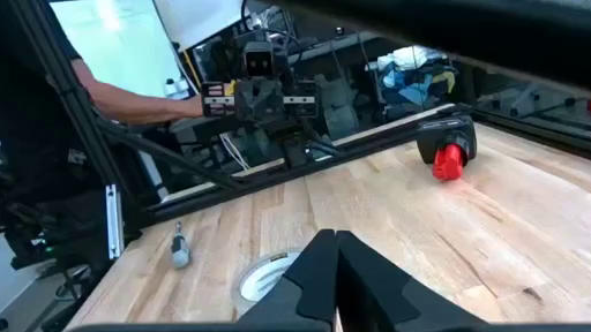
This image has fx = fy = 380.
What depth would a depth sensor at the camera report for pixel [162, 93]? Answer in cm. -> Close to 317 centimeters.
How far are pixel [149, 6] and pixel [577, 229] from each other? Answer in cm. -> That's roughly 347 centimeters.
distance camera pixel [127, 85]
Answer in cm. -> About 295 centimeters from the camera.
Has pixel [577, 229] got more than 70 centimeters of space between it and the camera? -> No.
Which of these is closer to the viewer: pixel [149, 6] or pixel [324, 181]? -> The closer one is pixel [324, 181].
what depth is pixel [346, 157] at
Answer in cm. -> Somewhere near 77 centimeters.
What distance is pixel [478, 128] from the camera at? Answer in cm. -> Roughly 70 centimeters from the viewpoint.
